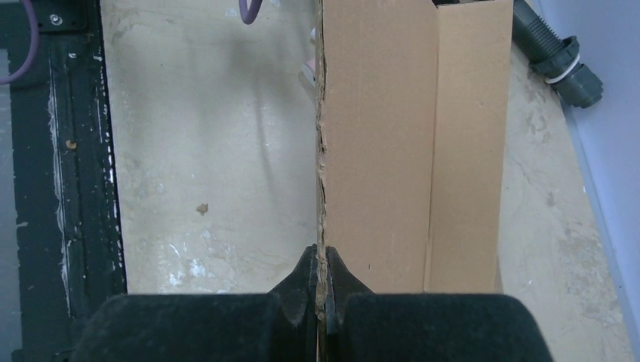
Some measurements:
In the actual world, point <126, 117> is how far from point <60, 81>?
My estimate is 3.8 inches.
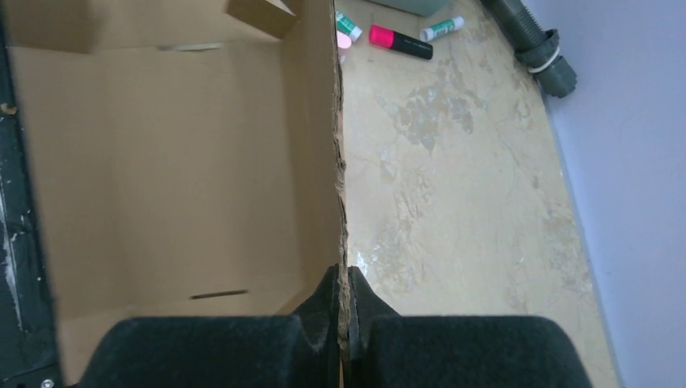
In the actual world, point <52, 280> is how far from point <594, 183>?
My estimate is 30.7 inches.
